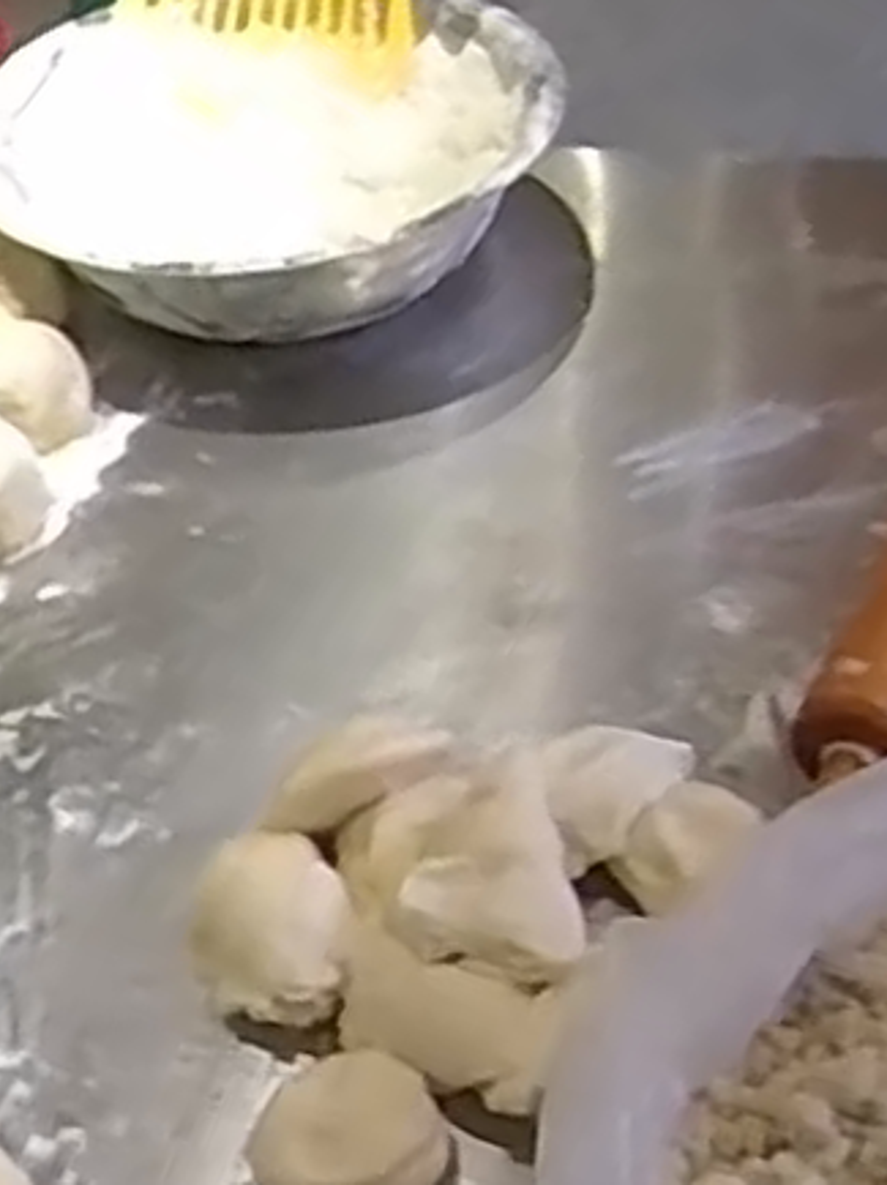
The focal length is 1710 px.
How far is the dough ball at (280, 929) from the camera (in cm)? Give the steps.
Opposite edges: (267, 831), (267, 1023)
Actual size ≈ 6.2 cm
Size in pixels = 1023 - 831 = 192 px
Depth = focal length · actual size / size in pixels = 1710 · 6.2 / 192 = 55.2 cm
